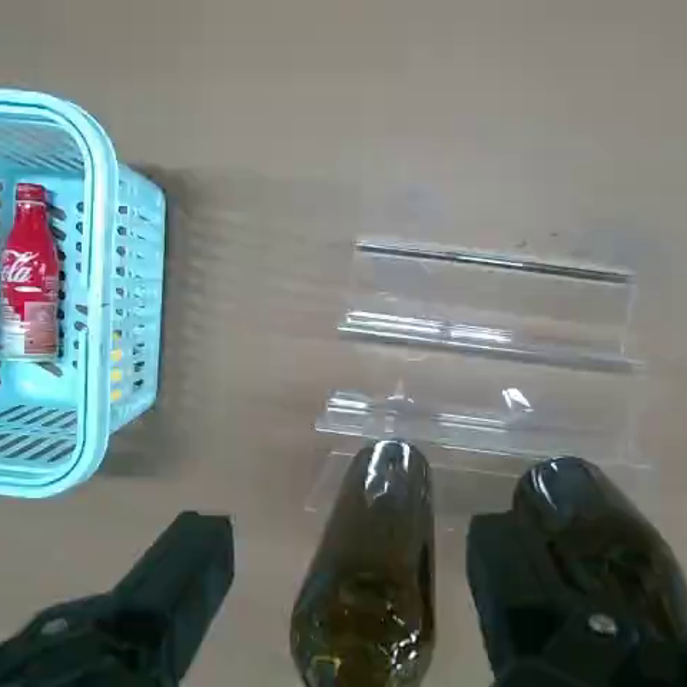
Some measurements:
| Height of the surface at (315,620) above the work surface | 14.4 inches |
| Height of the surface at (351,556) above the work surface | 13.2 inches |
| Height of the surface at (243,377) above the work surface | 0.0 inches |
